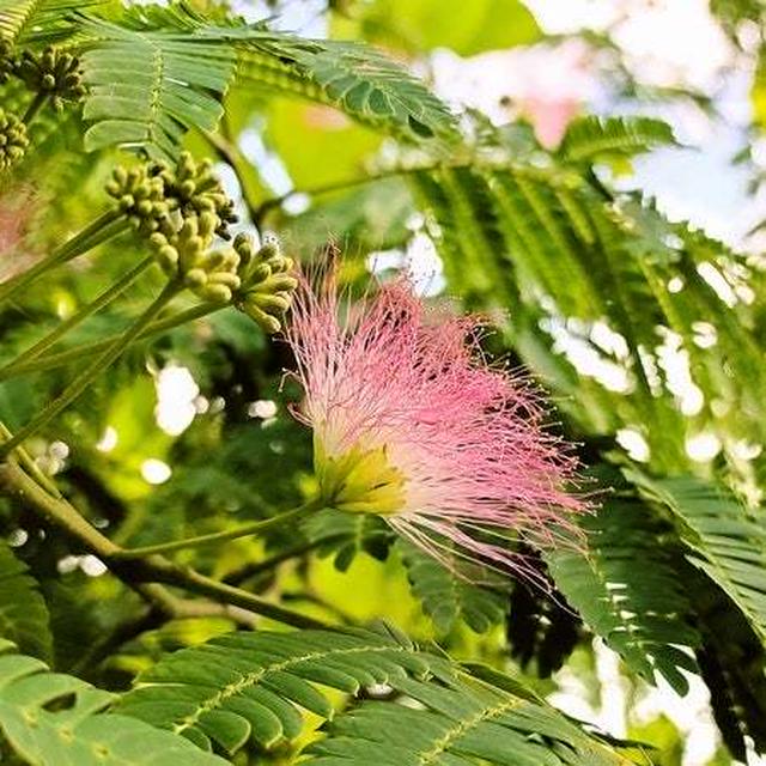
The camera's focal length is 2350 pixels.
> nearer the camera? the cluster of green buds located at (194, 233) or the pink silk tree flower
cluster of green buds
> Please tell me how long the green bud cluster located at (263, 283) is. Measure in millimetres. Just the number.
13
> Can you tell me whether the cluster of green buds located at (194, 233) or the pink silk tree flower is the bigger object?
pink silk tree flower
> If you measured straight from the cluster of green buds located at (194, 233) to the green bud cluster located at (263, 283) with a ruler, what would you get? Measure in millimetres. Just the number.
16
